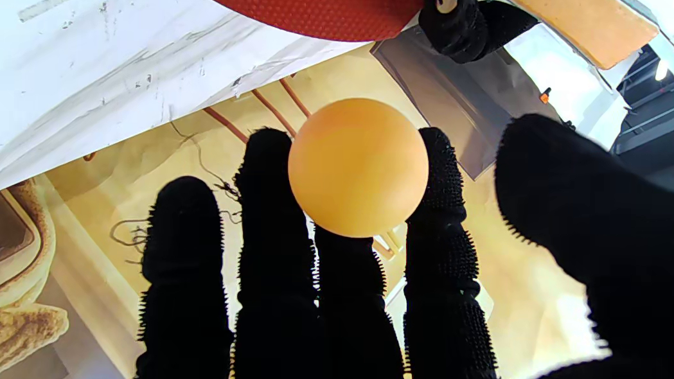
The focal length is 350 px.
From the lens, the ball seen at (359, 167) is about 3 inches away.
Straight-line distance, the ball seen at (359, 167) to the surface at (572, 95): 102 inches.
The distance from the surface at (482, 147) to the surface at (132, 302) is 30 inches.
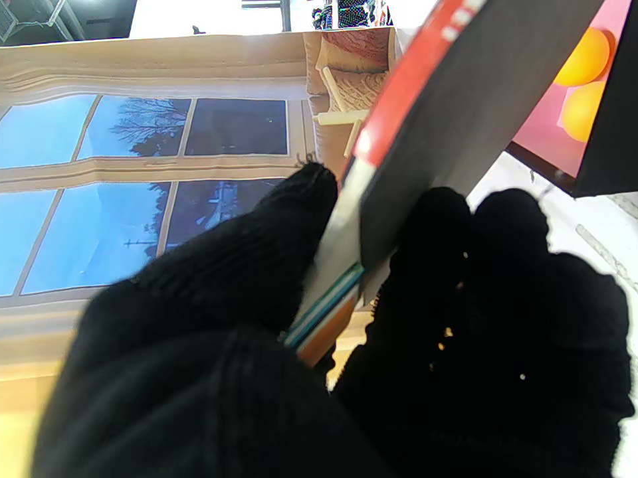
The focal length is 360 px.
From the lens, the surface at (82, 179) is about 29 inches away.
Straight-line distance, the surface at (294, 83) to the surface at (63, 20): 125 inches.
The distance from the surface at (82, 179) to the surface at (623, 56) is 33 inches.
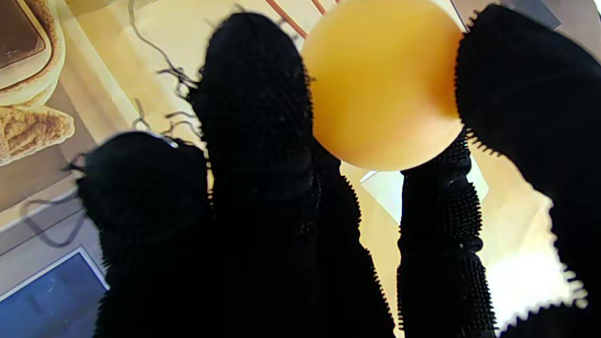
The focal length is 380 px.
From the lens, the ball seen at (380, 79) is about 4 inches away.
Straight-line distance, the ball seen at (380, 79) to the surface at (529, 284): 28 inches.
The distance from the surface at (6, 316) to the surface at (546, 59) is 20 inches.
